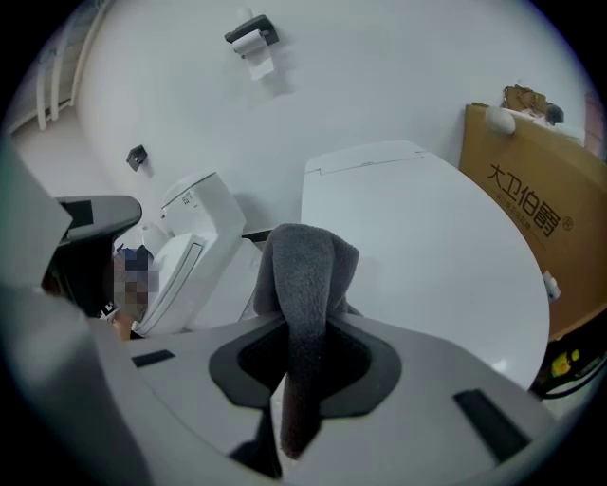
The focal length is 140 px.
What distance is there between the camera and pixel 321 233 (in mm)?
104

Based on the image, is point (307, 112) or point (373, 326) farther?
point (307, 112)

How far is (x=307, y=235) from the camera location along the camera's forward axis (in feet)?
0.330

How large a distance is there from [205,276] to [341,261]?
0.611 m

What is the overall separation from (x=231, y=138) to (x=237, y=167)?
0.162 metres

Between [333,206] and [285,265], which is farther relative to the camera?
[333,206]

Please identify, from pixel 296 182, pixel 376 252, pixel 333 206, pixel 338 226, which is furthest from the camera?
pixel 296 182

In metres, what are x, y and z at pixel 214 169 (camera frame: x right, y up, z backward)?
(-0.548, 0.430, -0.721)

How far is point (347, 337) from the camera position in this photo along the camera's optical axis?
0.067 metres

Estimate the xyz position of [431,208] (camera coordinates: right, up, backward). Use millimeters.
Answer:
(205, 54, -190)

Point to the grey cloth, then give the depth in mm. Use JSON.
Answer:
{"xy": [305, 286], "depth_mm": 87}

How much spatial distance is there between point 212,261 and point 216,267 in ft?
0.152

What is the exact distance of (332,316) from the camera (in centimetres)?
8.8

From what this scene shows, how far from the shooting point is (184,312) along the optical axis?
42.0 cm

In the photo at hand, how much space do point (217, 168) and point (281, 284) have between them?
927 millimetres

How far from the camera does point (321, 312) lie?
84 millimetres

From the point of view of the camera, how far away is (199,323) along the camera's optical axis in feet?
1.617

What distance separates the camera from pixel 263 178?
74.4 cm
